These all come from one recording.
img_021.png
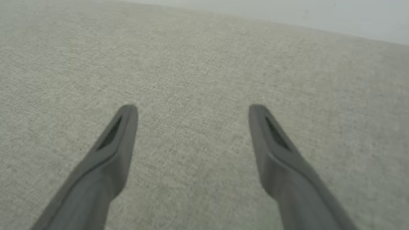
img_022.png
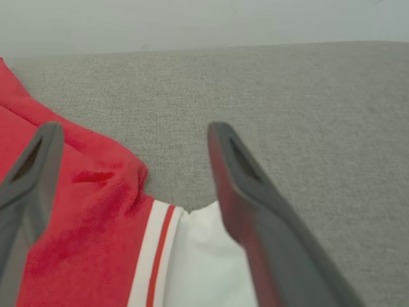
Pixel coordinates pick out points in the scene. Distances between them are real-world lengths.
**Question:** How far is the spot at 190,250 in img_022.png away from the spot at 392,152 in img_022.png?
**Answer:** 0.167 meters

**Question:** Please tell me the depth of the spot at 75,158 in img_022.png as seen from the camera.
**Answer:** 0.238 meters

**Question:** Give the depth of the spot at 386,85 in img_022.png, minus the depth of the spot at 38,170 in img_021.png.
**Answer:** 0.215 meters

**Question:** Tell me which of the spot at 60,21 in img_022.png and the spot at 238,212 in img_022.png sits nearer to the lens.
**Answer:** The spot at 238,212 in img_022.png

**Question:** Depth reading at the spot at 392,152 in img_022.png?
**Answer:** 0.284 meters

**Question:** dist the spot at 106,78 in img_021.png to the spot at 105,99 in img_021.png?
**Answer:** 0.027 meters

